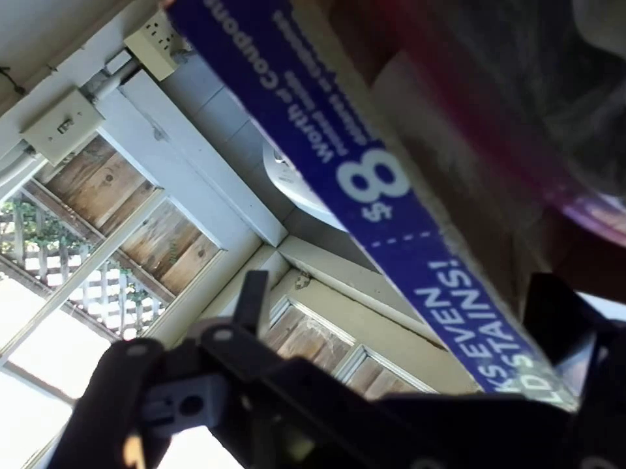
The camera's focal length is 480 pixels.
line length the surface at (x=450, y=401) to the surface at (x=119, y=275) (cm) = 259.0
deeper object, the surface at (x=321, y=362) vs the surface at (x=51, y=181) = surface at (x=51, y=181)
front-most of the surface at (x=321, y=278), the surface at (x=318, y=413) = surface at (x=318, y=413)
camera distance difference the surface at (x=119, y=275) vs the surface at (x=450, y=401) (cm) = 236.8
